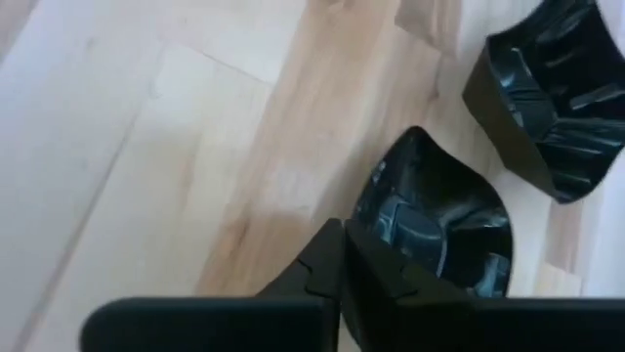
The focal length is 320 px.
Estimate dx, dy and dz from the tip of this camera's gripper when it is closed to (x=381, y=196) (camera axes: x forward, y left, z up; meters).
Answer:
(0.015, -0.016, 0.011)

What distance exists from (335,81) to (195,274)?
10.3 centimetres

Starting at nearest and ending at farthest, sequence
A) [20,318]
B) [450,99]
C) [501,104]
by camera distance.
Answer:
[20,318] → [501,104] → [450,99]

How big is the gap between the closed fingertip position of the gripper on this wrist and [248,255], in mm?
45

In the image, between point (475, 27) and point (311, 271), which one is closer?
point (311, 271)

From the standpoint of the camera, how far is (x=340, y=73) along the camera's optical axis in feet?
0.489

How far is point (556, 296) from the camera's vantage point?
0.188m

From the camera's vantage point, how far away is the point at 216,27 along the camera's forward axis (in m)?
0.132

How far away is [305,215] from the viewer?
0.456 ft

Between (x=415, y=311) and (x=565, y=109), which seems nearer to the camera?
(x=415, y=311)

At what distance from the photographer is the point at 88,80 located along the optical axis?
0.116 metres

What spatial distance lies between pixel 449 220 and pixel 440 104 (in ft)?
0.220

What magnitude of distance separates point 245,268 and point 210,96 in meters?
0.072

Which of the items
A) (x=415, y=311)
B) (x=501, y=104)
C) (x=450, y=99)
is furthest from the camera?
(x=450, y=99)

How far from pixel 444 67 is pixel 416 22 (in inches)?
1.12

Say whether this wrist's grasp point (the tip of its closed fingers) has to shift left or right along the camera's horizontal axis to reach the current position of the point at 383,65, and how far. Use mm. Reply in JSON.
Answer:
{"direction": "right", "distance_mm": 24}

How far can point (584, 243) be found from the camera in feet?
0.633

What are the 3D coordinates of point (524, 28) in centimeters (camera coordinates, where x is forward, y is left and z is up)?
(14.4, -9.7, 6.8)

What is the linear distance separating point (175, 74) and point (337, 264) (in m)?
0.101

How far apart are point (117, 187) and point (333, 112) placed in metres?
0.093

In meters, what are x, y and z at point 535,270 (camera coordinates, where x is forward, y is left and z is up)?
(0.179, -0.127, -0.053)

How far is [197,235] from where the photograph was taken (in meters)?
0.125

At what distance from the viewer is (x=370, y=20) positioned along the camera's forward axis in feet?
0.513

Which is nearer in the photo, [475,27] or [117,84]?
[117,84]

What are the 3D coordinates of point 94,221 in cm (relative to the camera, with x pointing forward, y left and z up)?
(11.4, 7.9, -1.6)

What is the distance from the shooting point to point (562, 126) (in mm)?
146

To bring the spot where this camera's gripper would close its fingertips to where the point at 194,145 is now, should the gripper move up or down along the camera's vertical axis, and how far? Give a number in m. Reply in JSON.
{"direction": "up", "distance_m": 0.031}
